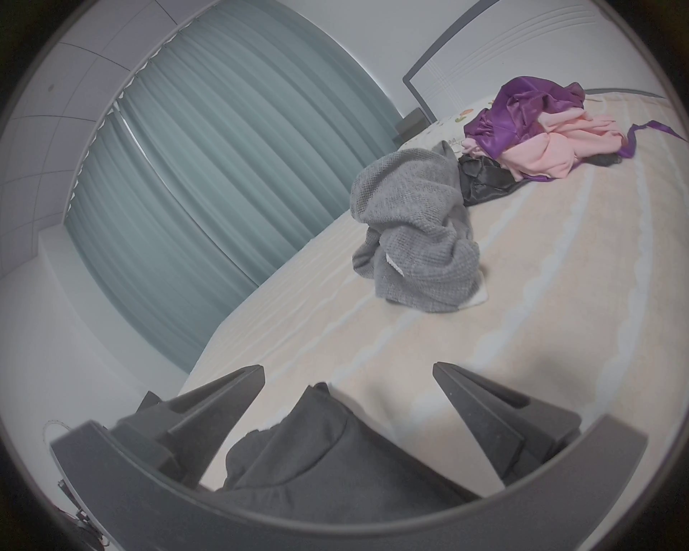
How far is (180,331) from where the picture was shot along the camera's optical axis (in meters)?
1.47

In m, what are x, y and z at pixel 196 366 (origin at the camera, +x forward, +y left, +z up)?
(0.728, 0.746, -0.457)

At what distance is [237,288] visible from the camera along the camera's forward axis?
4.604ft

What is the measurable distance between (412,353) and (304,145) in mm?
1405

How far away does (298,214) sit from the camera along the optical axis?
1.28 m

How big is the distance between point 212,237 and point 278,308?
1.20 meters

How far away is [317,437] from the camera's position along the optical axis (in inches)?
4.33

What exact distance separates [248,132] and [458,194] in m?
1.46

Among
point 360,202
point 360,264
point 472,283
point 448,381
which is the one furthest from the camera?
point 360,264

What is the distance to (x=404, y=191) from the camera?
0.559ft

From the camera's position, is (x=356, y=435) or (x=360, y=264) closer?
(x=356, y=435)

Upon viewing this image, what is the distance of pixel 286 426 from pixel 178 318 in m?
2.04

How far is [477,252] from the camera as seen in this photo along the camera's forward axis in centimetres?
11.8

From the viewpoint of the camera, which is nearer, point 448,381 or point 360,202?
point 448,381

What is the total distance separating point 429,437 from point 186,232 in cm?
174.2

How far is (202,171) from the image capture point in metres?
1.04

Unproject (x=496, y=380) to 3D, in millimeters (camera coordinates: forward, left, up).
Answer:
(80, -89, -61)

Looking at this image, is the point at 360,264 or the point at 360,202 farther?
the point at 360,264

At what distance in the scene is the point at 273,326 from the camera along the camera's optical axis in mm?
390

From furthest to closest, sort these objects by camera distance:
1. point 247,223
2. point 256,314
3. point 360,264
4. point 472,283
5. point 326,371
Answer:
point 247,223, point 256,314, point 360,264, point 326,371, point 472,283

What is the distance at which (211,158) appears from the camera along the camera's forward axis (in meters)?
1.02

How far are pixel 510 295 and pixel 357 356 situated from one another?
0.470 ft

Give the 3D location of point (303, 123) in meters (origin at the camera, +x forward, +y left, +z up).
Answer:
(1.048, 0.281, 1.050)
